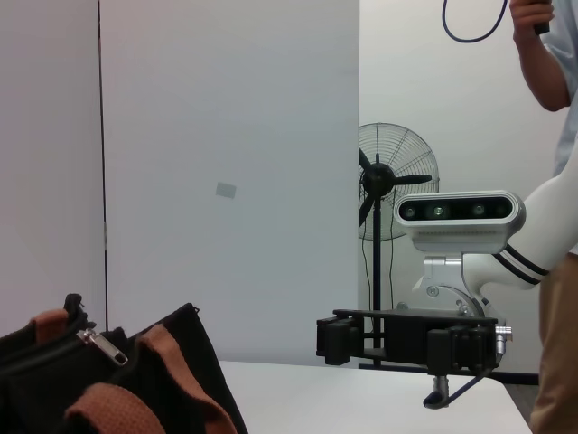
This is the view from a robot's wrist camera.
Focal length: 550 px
How far from the camera would you say the standing fan @ (391, 181) is? No need to be exact. Answer in a sentence.
The standing fan @ (391, 181) is at a depth of 2.3 m.
Give the depth of the surface at (492, 19) relative to the camera. No need to be exact. Answer in a sentence.
The camera depth at the surface at (492, 19) is 2.3 m.
1.8 m — is the surface at (58, 208) closer than that to the camera? Answer yes or no.
yes
Looking at this photo, what's the depth of the surface at (397, 126)? No need to be exact. Answer in a sentence.
From the viewpoint of this photo, the surface at (397, 126) is 2.4 m away.
Can you estimate how far the standing fan @ (391, 181) is from the surface at (492, 19)? No need to be exact. Answer in a sentence.
The direct distance between the surface at (492, 19) and the standing fan @ (391, 181) works out to 0.8 m.
